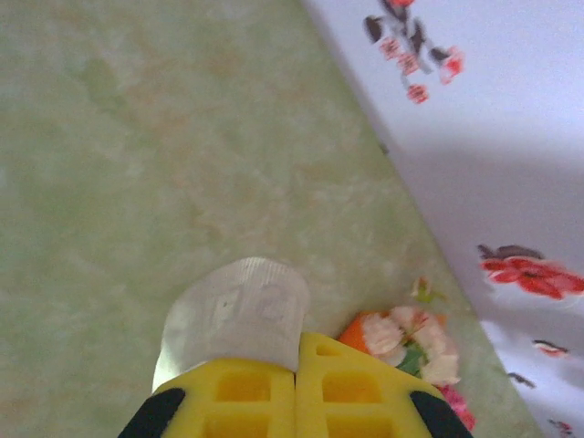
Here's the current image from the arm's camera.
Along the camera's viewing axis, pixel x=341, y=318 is 16 in out.
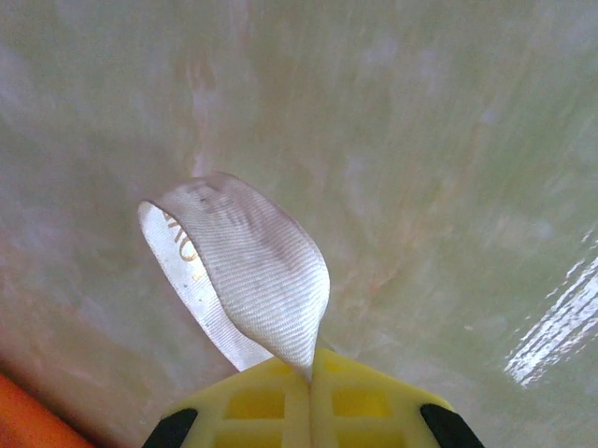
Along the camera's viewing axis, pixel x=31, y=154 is 6 in out.
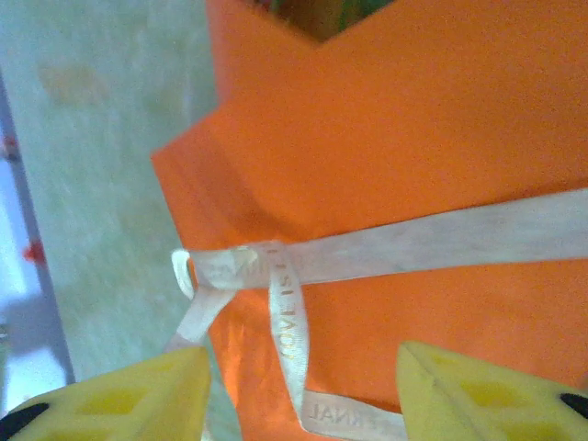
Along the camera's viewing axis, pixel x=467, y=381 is 3 in out.
